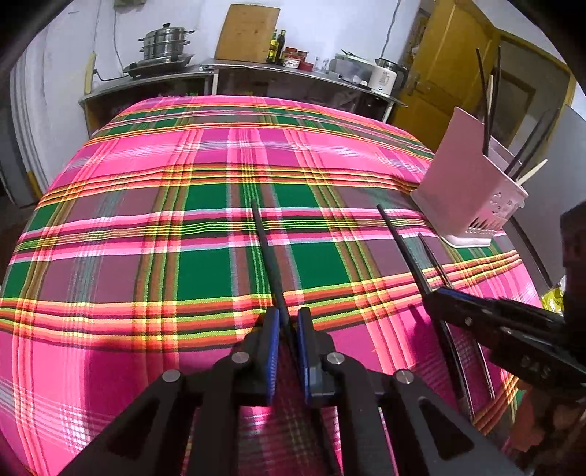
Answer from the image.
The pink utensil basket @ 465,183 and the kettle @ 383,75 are 47.9 inches apart.
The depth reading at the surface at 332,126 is 13.7 inches.
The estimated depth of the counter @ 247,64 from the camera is 31.5 inches.
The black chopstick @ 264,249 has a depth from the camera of 6.2 inches.
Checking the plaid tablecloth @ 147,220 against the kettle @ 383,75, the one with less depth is the plaid tablecloth.
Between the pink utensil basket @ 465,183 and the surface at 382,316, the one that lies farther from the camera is the pink utensil basket @ 465,183.
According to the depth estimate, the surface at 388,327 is 5.5 inches from the camera.
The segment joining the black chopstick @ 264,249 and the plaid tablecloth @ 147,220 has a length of 3.8 inches.
